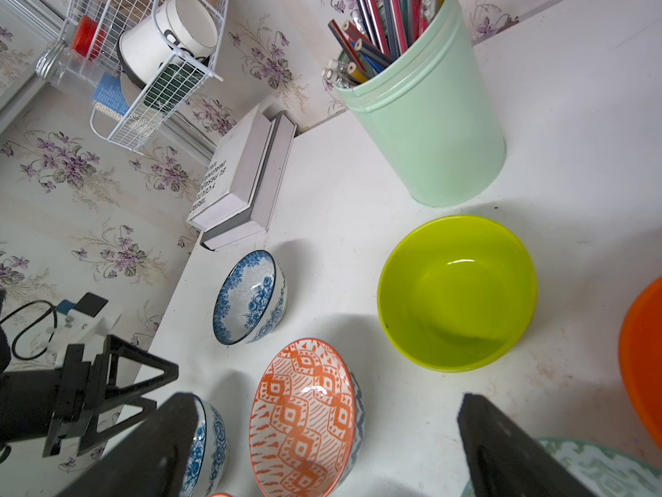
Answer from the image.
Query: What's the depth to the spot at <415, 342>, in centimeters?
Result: Depth: 22.9cm.
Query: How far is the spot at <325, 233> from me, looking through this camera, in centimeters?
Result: 41.0cm or so.
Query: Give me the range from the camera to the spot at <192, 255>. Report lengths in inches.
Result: Estimated at 26.5in.
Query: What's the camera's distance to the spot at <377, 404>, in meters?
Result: Around 0.261m.
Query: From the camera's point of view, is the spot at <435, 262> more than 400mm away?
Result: No
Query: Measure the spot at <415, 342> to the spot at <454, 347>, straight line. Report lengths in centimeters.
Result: Roughly 3.0cm.
